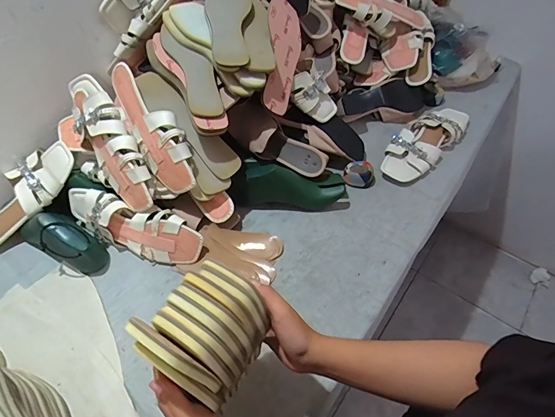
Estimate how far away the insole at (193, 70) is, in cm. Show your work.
Endpoints: (163, 25), (203, 117)
Actual span ≈ 18.2 cm
Apparent span = √((203 - 163)² + (117 - 25)²) = 100 px
Focal length ≈ 360 px
Distance from the camera = focal length × actual span / apparent span = 360 × 18.2 / 100 = 65.5 cm
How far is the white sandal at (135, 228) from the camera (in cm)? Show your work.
Endpoints: (70, 209), (202, 248)
Actual span ≈ 26.1 cm
Apparent span = √((202 - 70)² + (248 - 209)²) = 138 px
Distance from the camera = focal length × actual span / apparent span = 360 × 26.1 / 138 = 68.1 cm
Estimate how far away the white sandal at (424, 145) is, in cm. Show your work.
Endpoints: (383, 174), (464, 112)
Actual span ≈ 23.4 cm
Apparent span = √((464 - 383)² + (174 - 112)²) = 102 px
Distance from the camera = focal length × actual span / apparent span = 360 × 23.4 / 102 = 82.6 cm
